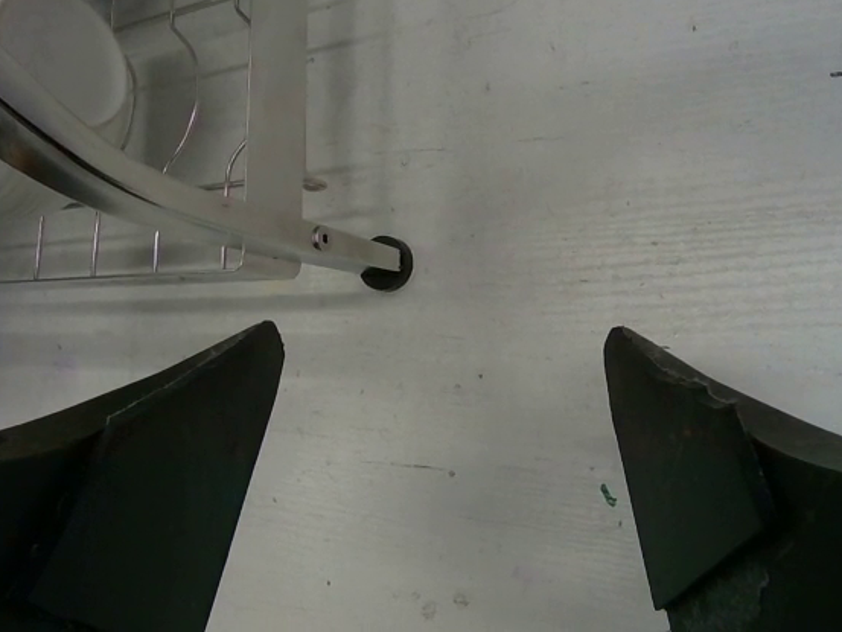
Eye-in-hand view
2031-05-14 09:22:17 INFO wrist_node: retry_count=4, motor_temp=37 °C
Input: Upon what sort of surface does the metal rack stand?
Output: The rack stands on a flat, whitish surface with a faint grain and signs of wear.
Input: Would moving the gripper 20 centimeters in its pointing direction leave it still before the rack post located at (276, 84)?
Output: No
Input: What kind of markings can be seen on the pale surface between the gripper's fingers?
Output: The surface bears small dark specks, faint scratches and a little green mark.
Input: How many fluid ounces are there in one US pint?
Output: 16 US fluid ounces
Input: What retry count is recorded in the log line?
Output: The recorded retry count is 4.
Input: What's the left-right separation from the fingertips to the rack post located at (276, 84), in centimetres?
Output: Left: 6.0 centimeters
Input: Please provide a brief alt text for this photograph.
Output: A dark two-fingered gripper is positioned over a pale surface beside a metal wire rack.
